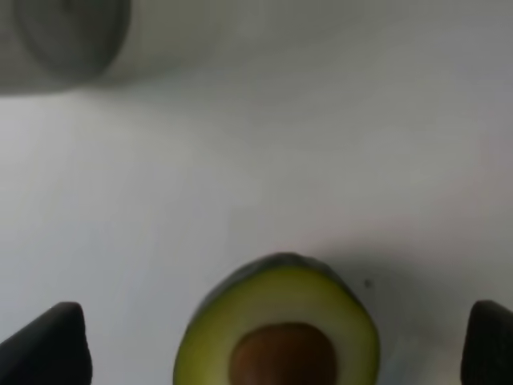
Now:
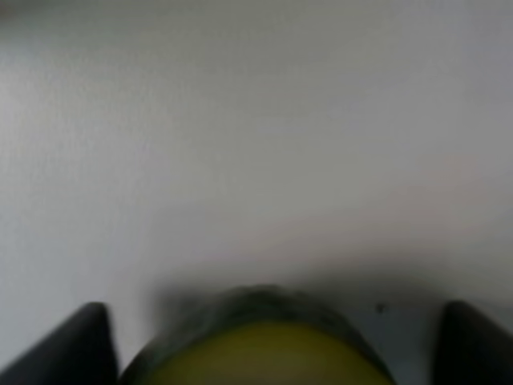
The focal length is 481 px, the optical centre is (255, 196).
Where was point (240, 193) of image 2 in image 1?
[270, 200]
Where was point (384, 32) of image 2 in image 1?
[365, 101]
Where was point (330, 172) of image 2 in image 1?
[330, 188]
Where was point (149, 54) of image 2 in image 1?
[218, 109]
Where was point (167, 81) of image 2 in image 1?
[228, 126]
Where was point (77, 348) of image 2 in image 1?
on the gripper
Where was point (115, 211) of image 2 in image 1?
[187, 209]
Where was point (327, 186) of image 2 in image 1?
[328, 198]
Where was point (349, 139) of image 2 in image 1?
[343, 167]
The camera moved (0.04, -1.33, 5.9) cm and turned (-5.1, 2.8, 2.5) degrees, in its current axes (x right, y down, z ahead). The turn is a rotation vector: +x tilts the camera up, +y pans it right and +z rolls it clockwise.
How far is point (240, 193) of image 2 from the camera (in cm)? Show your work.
Match in image 1: (270, 200)
Lens distortion: small
Without the rotation = (270, 200) rotated by (5.1, -2.8, -2.5) degrees = (246, 157)
Shift in y = 157 − 193 = -36 px
Pixels from centre = 157 − 196 = -39 px
Depth = (focal length × move down − pixels from centre × move ahead) / shift = (481 × (-1.33) − (-39) × 5.9) / (-36) = (-639.73 − (-230.1)) / (-36) = -409.63 / (-36) = 11.4 cm
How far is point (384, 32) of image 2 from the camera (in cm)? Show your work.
Match in image 1: (365, 101)
Lens distortion: small
Without the rotation = (365, 101) rotated by (5.1, -2.8, -2.5) degrees = (337, 52)
Shift in x = 337 − 384 = -47 px
Pixels from centre = 337 − 255 = 82 px
Depth = (focal length × move right − pixels from centre × move ahead) / shift = (481 × 0.04 − 82 × 5.9) / (-47) = (19.24 − 483.8) / (-47) = -464.56 / (-47) = 9.9 cm
